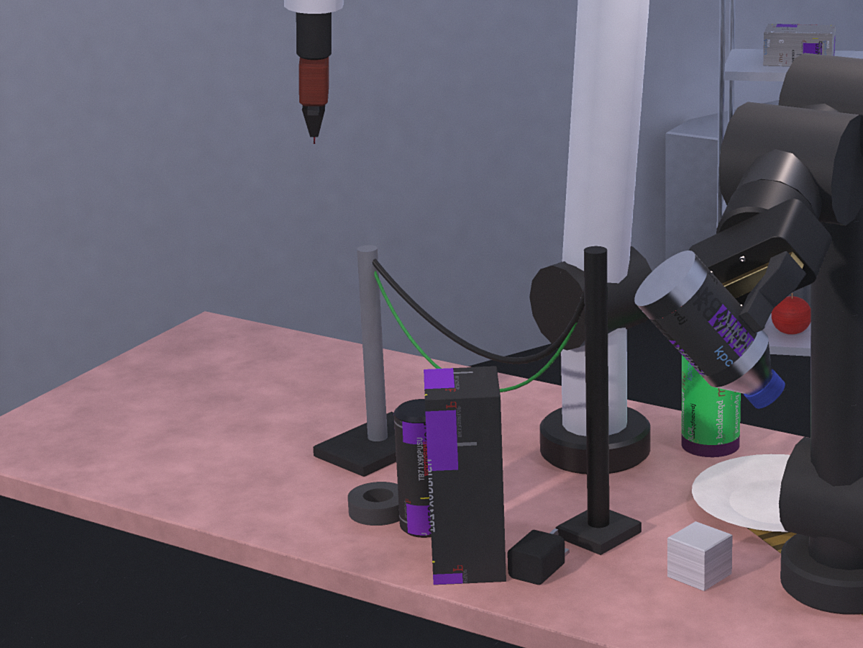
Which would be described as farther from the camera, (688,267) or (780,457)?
(780,457)

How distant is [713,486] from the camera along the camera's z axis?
206.2 centimetres

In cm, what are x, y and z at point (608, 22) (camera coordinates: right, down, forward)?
(17.4, -29.6, 194.3)

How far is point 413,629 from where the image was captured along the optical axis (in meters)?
3.499

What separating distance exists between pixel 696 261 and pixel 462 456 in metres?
0.448

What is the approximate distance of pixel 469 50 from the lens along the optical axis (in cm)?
435.1

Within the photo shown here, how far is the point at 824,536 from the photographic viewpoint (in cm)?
183.5

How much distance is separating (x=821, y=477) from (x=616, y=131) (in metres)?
0.416

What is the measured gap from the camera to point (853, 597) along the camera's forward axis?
71.60 inches

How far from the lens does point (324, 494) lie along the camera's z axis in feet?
6.921

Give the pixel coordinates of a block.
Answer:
(700, 556)

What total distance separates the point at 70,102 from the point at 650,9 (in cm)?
142.2

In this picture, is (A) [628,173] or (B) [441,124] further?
(B) [441,124]

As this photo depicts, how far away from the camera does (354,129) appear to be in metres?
4.260

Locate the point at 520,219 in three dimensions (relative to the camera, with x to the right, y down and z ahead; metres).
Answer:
(0.205, -0.240, 4.561)

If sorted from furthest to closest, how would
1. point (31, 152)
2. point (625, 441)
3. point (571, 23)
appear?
point (571, 23) → point (31, 152) → point (625, 441)

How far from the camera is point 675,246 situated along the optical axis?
4.732m

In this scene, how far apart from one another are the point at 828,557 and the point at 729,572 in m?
0.108
